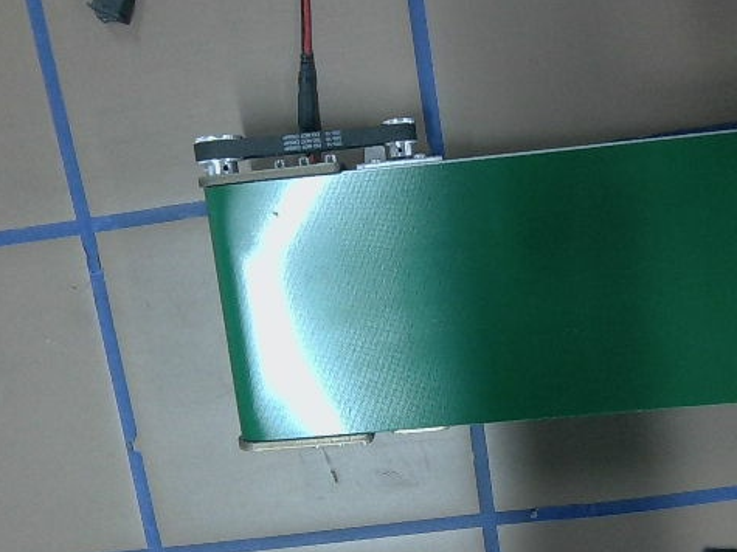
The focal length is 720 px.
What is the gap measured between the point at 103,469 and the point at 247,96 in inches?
11.00

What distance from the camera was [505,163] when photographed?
1.267ft

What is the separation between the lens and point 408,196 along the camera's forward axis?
0.395 meters

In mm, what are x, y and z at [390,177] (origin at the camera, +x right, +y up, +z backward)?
(12, 54, -395)

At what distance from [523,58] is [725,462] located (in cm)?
29.8

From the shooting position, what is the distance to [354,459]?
49.6cm

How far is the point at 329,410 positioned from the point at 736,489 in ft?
0.927

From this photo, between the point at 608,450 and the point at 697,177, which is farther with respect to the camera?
the point at 608,450

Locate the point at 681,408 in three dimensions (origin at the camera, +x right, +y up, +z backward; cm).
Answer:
(20.8, -8.8, -46.2)

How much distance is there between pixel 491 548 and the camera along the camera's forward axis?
0.492 m

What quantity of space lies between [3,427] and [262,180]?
0.283 m

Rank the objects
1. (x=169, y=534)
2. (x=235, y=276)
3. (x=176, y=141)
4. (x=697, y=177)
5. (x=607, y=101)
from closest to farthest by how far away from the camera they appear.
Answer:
(x=697, y=177), (x=235, y=276), (x=607, y=101), (x=176, y=141), (x=169, y=534)

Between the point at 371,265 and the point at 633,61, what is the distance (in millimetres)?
208

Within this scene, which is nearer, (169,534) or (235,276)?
(235,276)

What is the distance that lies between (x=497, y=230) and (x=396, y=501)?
217 millimetres

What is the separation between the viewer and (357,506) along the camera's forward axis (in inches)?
19.68

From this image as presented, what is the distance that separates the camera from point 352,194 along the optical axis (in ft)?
1.309

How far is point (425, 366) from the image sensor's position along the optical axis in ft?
1.329

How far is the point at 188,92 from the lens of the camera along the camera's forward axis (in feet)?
1.565

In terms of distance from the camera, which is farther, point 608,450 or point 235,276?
point 608,450

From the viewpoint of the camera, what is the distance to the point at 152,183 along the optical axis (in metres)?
0.488

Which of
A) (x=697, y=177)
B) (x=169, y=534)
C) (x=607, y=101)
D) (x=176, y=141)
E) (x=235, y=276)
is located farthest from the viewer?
(x=169, y=534)

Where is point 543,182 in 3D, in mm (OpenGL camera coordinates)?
(94, 51, -385)
